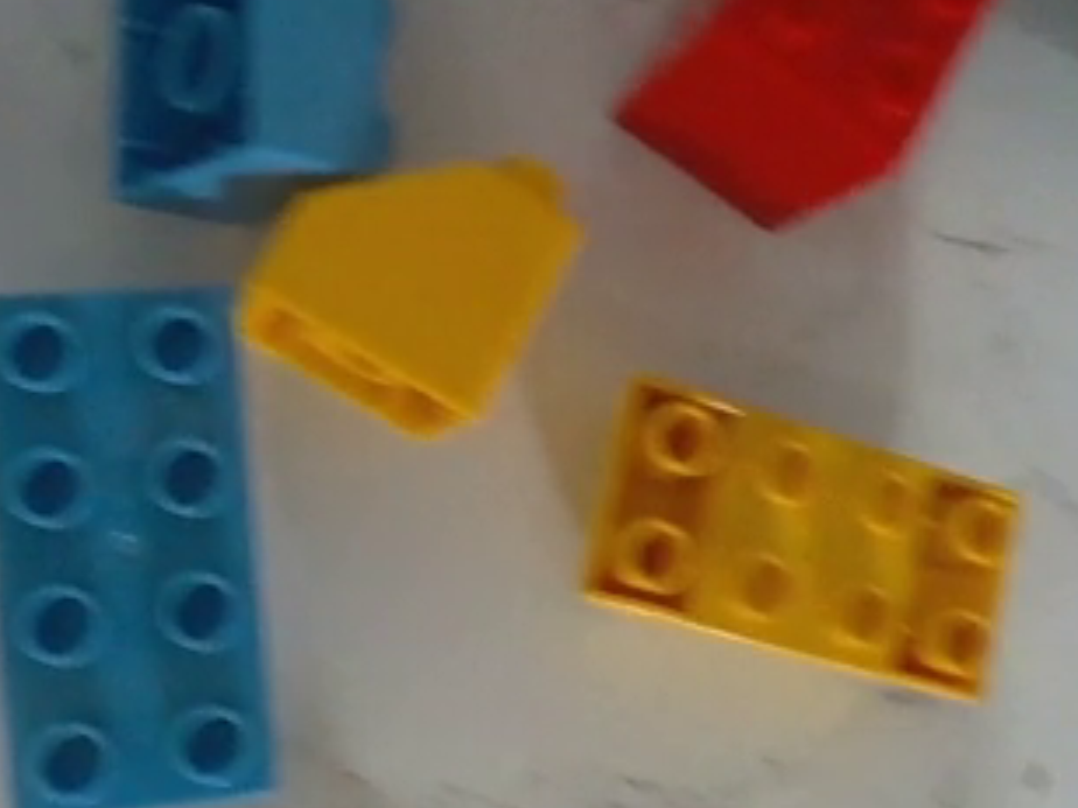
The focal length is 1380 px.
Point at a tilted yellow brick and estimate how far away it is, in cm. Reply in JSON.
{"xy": [411, 292], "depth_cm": 16.4}
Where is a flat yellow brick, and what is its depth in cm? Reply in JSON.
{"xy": [799, 533], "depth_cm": 19.0}
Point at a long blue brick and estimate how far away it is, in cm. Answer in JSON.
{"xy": [120, 547], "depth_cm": 16.3}
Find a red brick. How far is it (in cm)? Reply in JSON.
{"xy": [810, 29], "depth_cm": 17.1}
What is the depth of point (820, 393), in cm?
21.4
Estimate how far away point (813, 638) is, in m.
0.190
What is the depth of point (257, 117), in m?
0.158
